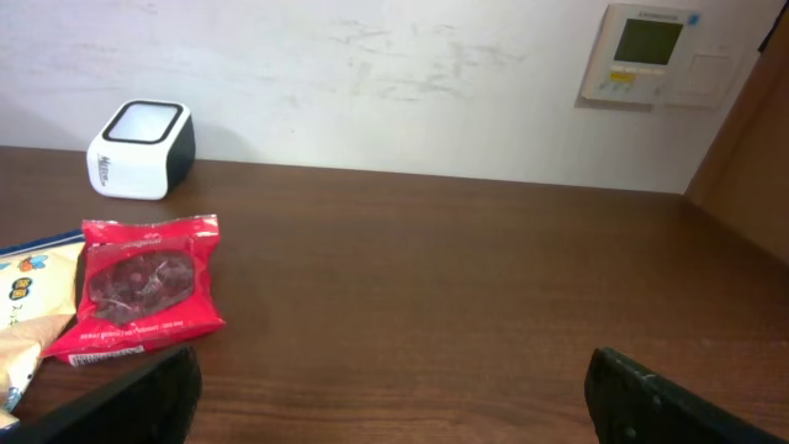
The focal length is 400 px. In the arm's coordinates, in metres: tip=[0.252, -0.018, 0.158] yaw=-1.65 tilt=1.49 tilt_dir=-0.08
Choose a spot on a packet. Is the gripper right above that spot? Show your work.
Packet: pixel (146, 308)
Going straight down, the gripper lands: below the picture
Gap right in the picture: about -0.170 m
Gap up in the picture: about 0.155 m
Picture right, in the arm's axes = (cos(yaw), sin(yaw)) = (cos(-1.65), sin(-1.65)) = (-0.079, -0.997)
Picture up, in the arm's axes = (-sin(yaw), cos(yaw)) = (0.997, -0.079)
Move = gap right * picture right + gap up * picture up = -0.170 * (-0.079, -0.997) + 0.155 * (0.997, -0.079) = (0.168, 0.157) m
Target = tip + move = (0.252, -0.018) + (0.168, 0.157) = (0.420, 0.139) m
Distance to move = sqrt(0.168^2 + 0.157^2) = 0.230 m
Lined up (within 0.02 m)? 0.230 >= 0.02, so no
